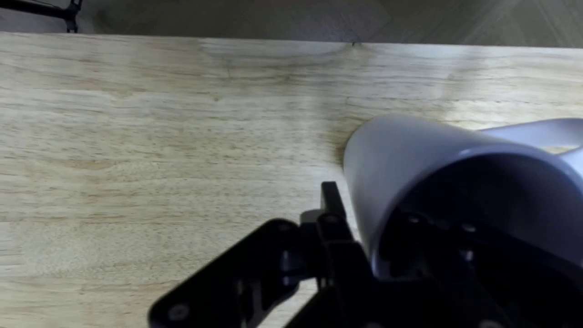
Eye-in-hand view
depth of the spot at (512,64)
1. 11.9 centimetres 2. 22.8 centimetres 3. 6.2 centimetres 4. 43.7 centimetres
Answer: 2
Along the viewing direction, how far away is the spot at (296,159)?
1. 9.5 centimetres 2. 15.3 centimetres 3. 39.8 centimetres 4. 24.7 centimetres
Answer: 4
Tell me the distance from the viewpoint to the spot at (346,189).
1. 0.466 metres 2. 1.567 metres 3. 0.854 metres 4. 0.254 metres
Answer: 4
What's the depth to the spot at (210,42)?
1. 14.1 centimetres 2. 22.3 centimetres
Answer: 2
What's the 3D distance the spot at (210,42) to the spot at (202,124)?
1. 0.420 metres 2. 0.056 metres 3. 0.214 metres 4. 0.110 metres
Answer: 2
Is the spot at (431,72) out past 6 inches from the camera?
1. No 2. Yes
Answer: 2
